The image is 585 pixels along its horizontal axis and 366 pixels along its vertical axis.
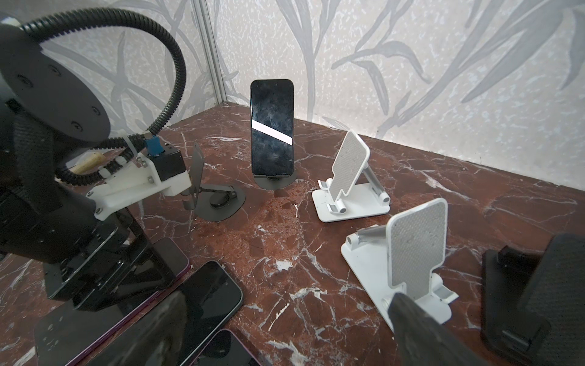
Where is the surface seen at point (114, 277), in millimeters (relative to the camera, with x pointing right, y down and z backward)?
(-149, 76, -179)

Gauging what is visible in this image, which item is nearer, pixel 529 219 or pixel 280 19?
pixel 529 219

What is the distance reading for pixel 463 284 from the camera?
0.760ft

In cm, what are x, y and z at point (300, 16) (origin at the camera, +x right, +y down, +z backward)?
(3.6, -37.5, -49.5)

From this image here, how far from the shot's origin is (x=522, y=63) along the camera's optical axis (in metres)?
0.328

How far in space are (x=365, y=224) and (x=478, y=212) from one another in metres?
0.172

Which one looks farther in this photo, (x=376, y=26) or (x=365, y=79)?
(x=365, y=79)

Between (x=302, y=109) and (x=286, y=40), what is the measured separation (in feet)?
0.561

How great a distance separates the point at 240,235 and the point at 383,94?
0.424m

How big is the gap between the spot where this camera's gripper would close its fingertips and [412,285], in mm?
155

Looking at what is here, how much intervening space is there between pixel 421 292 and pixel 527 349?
7.4 centimetres

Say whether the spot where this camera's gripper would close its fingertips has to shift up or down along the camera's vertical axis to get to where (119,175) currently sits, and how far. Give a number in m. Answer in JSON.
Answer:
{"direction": "up", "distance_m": 0.058}

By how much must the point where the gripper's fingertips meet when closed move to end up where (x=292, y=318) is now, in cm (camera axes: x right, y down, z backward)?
(0.6, 8.2, -12.3)

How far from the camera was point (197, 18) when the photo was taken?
64.8cm

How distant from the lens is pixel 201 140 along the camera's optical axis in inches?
21.01

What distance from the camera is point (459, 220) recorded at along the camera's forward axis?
297 millimetres

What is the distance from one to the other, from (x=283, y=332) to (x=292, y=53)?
1.911 feet

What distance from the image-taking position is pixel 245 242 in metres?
0.292

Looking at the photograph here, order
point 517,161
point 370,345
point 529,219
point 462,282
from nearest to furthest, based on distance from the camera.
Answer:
point 370,345, point 462,282, point 529,219, point 517,161

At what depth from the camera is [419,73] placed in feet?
1.353

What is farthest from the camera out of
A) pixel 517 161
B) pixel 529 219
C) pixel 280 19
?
pixel 280 19

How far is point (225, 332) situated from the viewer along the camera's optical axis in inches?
7.99

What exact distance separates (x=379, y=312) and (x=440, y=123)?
1.291ft

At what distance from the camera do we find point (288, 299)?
23.2 cm

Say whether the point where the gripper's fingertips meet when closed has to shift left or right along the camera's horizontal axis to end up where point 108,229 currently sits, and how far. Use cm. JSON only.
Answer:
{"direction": "left", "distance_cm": 15.4}

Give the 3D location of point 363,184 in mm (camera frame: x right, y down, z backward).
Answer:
(132, 0, -352)

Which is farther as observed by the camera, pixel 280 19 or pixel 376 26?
pixel 280 19
